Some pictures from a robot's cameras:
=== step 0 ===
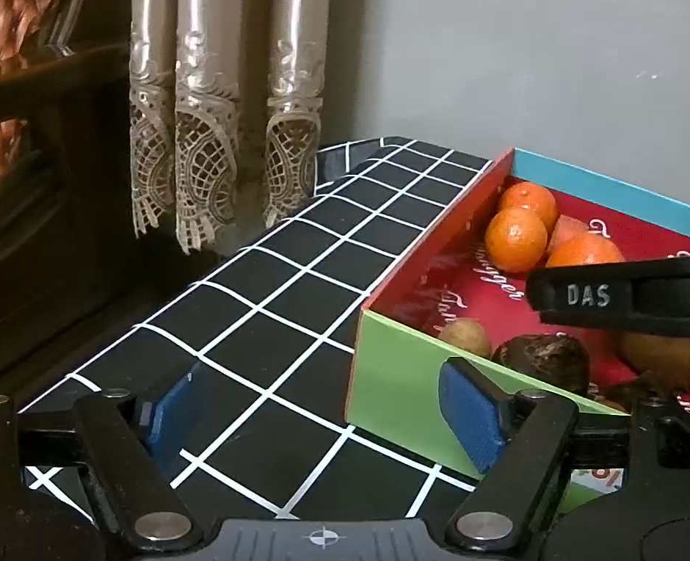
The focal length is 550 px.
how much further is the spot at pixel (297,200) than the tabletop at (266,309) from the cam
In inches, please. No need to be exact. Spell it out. twelve inches
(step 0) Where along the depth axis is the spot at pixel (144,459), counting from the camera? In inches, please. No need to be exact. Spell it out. three inches
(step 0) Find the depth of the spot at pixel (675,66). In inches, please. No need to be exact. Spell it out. seventeen inches
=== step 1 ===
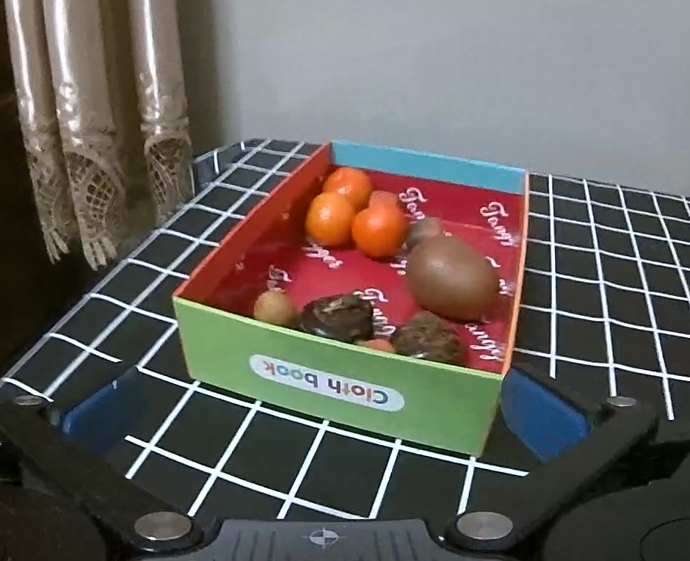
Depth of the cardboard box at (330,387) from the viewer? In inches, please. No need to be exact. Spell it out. ten inches
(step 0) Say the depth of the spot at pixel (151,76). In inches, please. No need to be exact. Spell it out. nineteen inches
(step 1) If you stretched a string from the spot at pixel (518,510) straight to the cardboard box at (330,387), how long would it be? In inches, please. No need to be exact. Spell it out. eight inches
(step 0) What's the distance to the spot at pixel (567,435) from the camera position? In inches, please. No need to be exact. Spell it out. three inches
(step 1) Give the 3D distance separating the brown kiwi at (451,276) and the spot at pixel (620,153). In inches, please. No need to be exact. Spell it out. fourteen inches
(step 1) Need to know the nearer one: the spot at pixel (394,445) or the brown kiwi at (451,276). the spot at pixel (394,445)
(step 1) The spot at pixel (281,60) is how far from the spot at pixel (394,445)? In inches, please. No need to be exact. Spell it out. nineteen inches
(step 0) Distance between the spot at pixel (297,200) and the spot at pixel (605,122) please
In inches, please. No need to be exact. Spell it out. thirteen inches
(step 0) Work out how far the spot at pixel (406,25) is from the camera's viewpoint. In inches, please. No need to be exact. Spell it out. twenty-one inches
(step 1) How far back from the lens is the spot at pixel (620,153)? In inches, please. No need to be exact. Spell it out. twenty-one inches
